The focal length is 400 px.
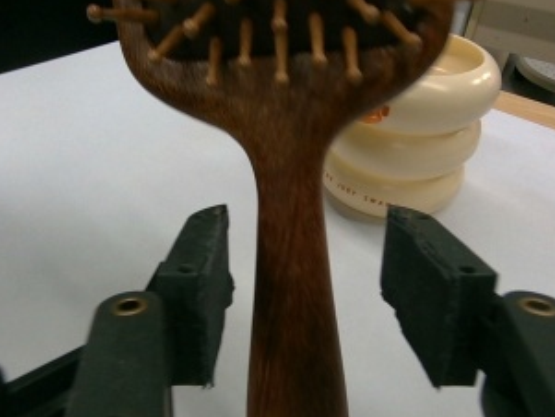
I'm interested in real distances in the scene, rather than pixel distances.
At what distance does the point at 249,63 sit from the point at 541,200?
292 mm

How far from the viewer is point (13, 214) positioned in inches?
10.76

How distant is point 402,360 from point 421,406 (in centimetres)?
2.3

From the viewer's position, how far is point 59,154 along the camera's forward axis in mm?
330

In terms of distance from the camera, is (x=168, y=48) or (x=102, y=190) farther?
(x=102, y=190)

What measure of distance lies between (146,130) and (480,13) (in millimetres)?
1333

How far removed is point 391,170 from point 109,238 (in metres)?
0.184

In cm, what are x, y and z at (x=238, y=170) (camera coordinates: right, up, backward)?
(-3.0, 3.0, -31.6)

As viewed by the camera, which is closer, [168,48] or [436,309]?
[436,309]

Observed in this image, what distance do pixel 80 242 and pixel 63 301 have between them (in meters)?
0.046

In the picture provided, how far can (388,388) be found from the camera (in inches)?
7.45

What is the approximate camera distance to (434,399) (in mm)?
186

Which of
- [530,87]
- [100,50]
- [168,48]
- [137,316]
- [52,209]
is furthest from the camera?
[530,87]

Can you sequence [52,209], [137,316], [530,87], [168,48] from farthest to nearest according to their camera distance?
[530,87] > [52,209] > [168,48] > [137,316]

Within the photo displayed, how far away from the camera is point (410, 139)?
23.2cm

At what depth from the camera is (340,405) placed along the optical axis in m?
0.085

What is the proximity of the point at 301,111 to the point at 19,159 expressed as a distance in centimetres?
32.2

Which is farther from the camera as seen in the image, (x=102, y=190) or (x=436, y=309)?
(x=102, y=190)

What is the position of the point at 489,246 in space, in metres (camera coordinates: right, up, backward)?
(0.137, -0.024, -0.259)

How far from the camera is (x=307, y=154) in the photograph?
86 mm

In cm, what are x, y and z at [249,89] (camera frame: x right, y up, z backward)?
(-0.6, 2.5, -8.3)

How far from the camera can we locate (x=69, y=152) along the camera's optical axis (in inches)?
13.05

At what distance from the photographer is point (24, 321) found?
21.1cm
